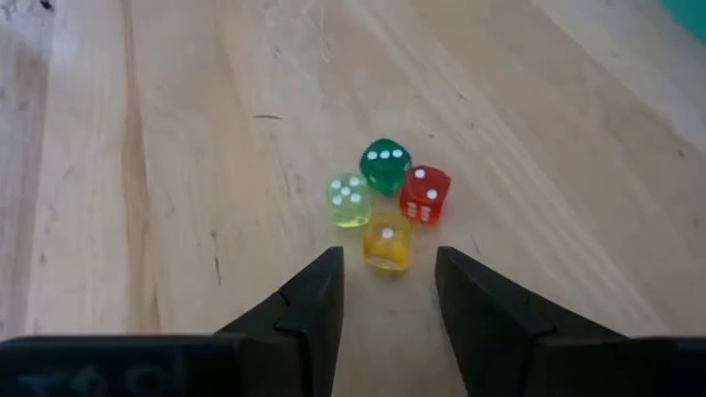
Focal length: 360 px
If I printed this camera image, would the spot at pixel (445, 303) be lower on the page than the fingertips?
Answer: Yes.
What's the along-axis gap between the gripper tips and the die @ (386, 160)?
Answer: Close to 2.0 centimeters.
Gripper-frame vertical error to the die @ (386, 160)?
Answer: Move 2.7 centimeters up.
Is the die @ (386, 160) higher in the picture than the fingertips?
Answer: Yes.
